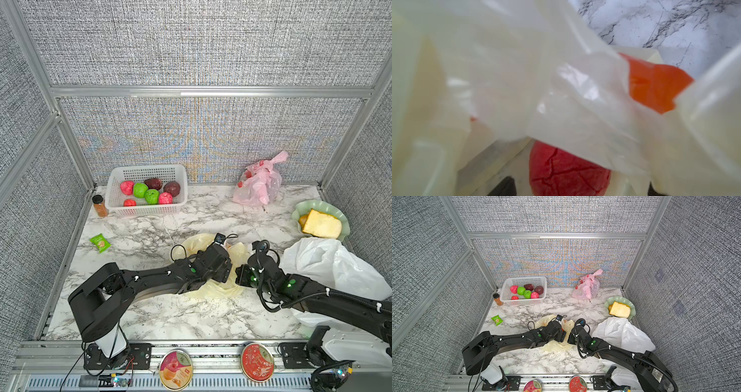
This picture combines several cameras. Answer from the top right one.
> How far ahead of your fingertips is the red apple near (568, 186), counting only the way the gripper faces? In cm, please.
It's 1.2 cm.
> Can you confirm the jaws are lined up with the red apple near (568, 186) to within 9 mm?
no
